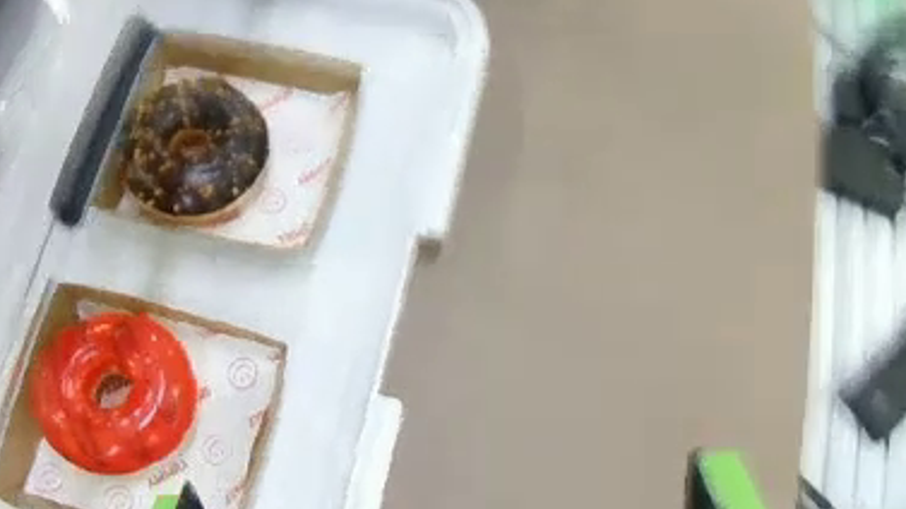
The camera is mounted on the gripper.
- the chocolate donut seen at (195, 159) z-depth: 51 centimeters
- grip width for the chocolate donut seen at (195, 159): 9 centimeters
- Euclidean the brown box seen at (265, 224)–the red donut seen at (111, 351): 12 centimeters
